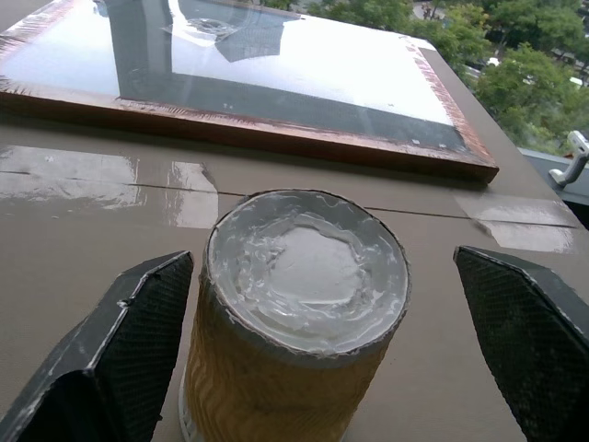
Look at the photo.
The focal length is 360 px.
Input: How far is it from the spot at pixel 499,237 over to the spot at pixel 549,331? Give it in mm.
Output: The distance is about 176mm.
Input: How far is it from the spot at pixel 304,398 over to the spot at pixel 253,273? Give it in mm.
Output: The distance is about 31mm.
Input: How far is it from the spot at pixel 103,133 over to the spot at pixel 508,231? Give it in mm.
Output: The distance is about 268mm.
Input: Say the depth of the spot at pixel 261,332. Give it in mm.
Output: Approximately 76mm.
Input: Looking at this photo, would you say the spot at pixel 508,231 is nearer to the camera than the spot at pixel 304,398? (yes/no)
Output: no
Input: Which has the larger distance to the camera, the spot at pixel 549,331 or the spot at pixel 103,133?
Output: The spot at pixel 103,133 is further.
